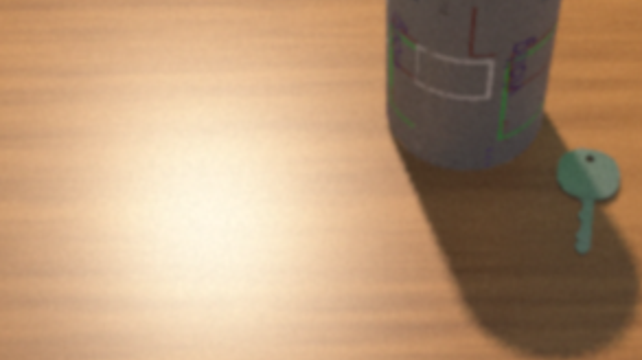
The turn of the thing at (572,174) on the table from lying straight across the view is 78°.
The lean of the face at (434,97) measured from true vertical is 0°.
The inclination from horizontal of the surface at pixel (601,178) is 0°.
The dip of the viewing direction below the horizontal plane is 54°.
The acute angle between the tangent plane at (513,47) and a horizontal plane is 90°.
